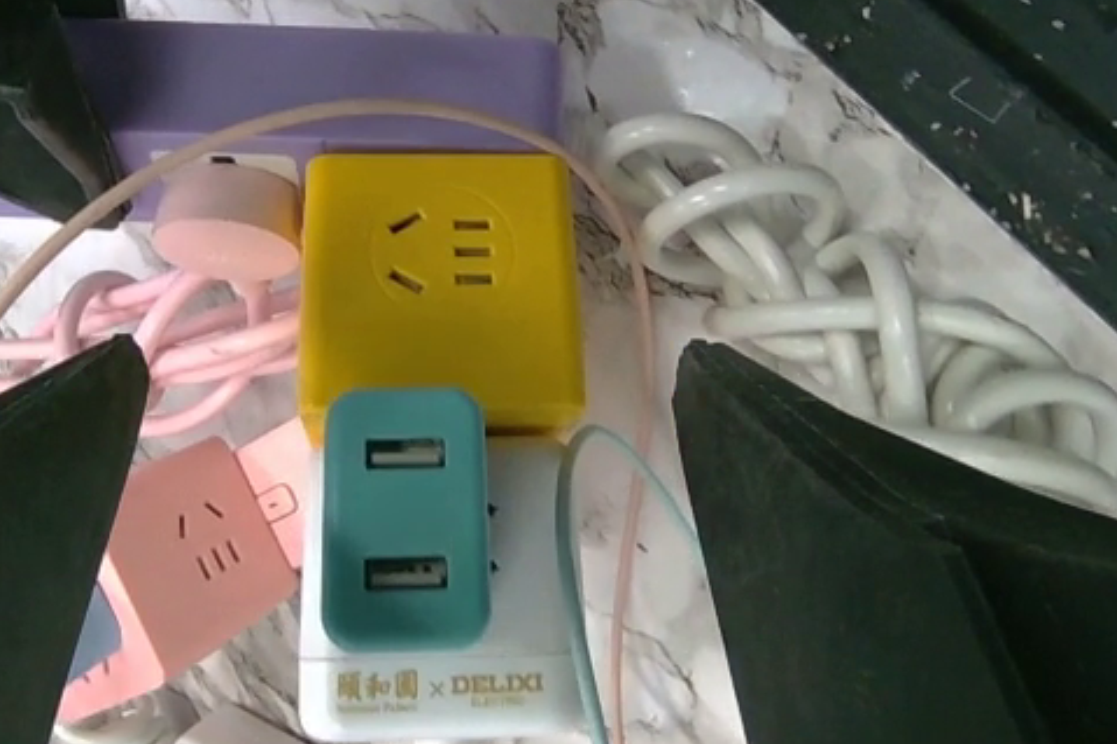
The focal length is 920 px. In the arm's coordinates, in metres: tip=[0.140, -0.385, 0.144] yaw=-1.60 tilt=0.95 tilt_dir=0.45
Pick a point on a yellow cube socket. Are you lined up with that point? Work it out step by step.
Yellow cube socket: at (437, 255)
Spot straight below the gripper: (540, 332)
Error right in the picture ~ -0.023 m
Error up in the picture ~ 0.015 m
Picture right, in the arm's axes = (cos(yaw), sin(yaw)) = (cos(-1.60), sin(-1.60)) = (-0.029, -1.000)
Picture up, in the arm's axes = (-sin(yaw), cos(yaw)) = (1.000, -0.029)
Move = error right * picture right + error up * picture up = -0.023 * (-0.029, -1.000) + 0.015 * (1.000, -0.029) = (0.016, 0.023) m
Target = tip + move = (0.140, -0.385) + (0.016, 0.023) = (0.156, -0.362) m
Distance to move = sqrt(0.016**2 + 0.023**2) = 0.028 m
Lined up (within 0.02 m)? 0.028 >= 0.02, so no
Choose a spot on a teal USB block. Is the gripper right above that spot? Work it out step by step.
Teal USB block: at (406, 563)
Spot straight below the gripper: (540, 332)
Error right in the picture ~ 0.004 m
Error up in the picture ~ -0.029 m
Picture right, in the arm's axes = (cos(yaw), sin(yaw)) = (cos(-1.60), sin(-1.60)) = (-0.029, -1.000)
Picture up, in the arm's axes = (-sin(yaw), cos(yaw)) = (1.000, -0.029)
Move = error right * picture right + error up * picture up = 0.004 * (-0.029, -1.000) + (-0.029) * (1.000, -0.029) = (-0.029, -0.003) m
Target = tip + move = (0.140, -0.385) + (-0.029, -0.003) = (0.111, -0.388) m
Distance to move = sqrt((-0.029)**2 + (-0.003)**2) = 0.029 m
Lined up (within 0.02 m)? 0.029 >= 0.02, so no
